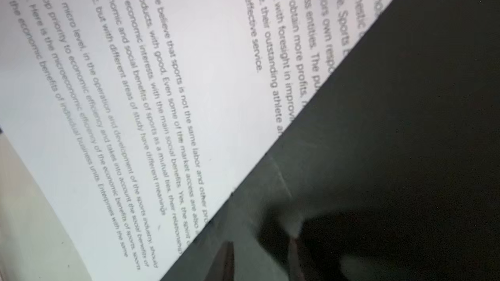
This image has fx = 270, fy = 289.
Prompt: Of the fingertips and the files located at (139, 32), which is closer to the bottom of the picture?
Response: The fingertips are closer to the bottom edge than the files located at (139, 32).

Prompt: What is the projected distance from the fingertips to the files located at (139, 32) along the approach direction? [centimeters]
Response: About 4.7 cm along the axis.

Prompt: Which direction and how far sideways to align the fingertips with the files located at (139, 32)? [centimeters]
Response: Probably 4.7 cm to the left.

